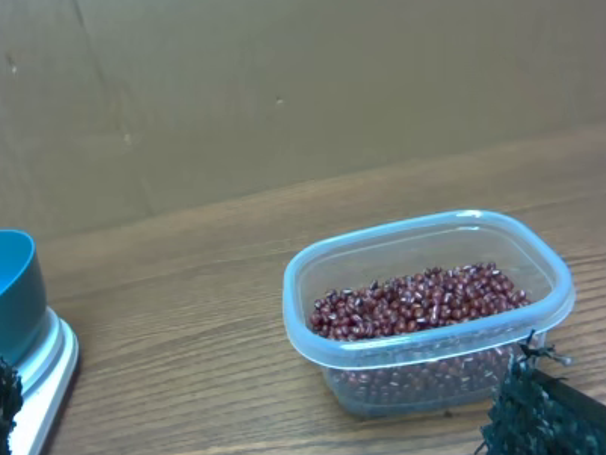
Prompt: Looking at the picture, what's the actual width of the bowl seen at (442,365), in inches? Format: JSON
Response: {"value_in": 5.9}

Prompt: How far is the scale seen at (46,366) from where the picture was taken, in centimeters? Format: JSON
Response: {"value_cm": 36.3}

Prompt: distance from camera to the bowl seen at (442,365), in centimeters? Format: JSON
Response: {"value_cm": 25.9}

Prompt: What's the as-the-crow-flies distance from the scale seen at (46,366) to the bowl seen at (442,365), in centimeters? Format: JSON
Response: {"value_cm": 27.9}

